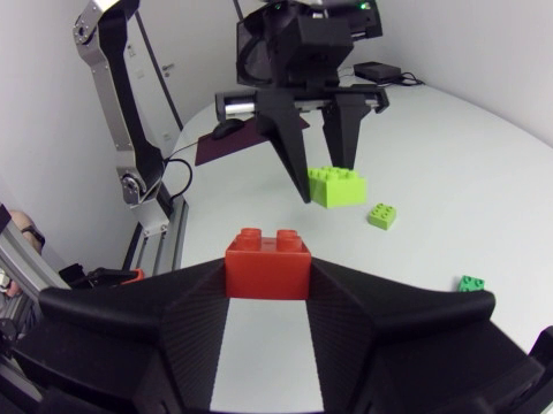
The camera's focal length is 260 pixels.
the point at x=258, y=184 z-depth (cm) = 55.2
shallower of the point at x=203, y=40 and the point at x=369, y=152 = point at x=369, y=152
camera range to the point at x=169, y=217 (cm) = 46.2
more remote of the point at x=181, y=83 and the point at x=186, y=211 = point at x=181, y=83
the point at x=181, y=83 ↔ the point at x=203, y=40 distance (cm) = 53.7
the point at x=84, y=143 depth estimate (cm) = 147.0
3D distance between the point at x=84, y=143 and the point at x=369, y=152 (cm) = 185.8
